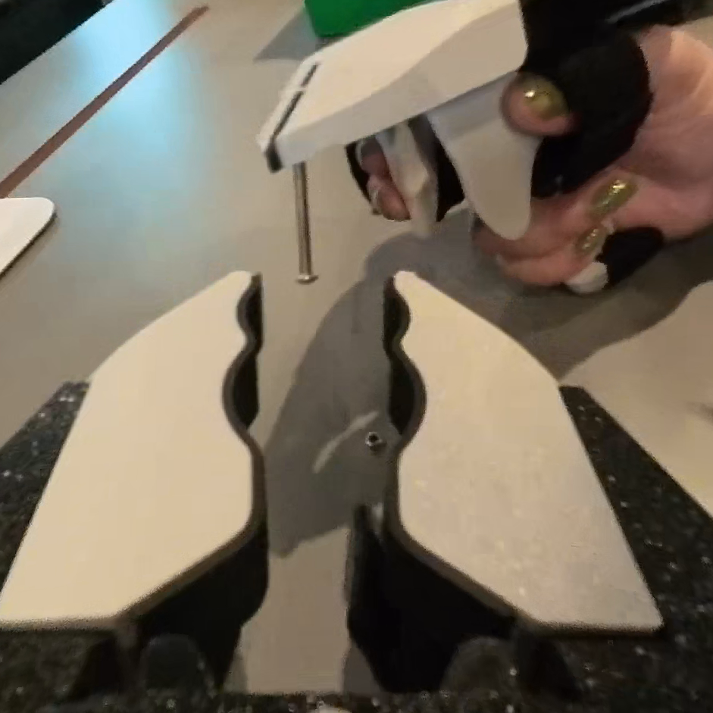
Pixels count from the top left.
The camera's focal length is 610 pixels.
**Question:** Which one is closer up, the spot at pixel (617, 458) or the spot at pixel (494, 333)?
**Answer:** spot at pixel (617, 458)

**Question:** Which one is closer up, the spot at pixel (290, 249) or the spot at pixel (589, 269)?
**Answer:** spot at pixel (589, 269)

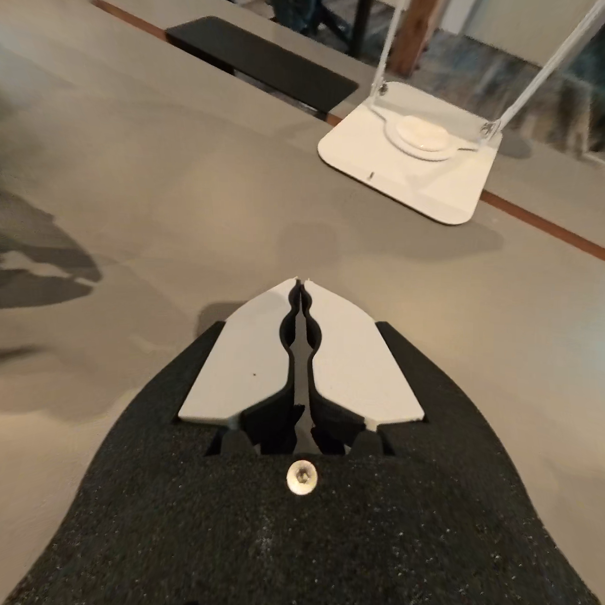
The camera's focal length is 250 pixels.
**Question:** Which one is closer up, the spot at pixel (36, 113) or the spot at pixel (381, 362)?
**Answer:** spot at pixel (381, 362)

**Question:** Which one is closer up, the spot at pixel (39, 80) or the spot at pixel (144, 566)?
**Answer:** spot at pixel (144, 566)

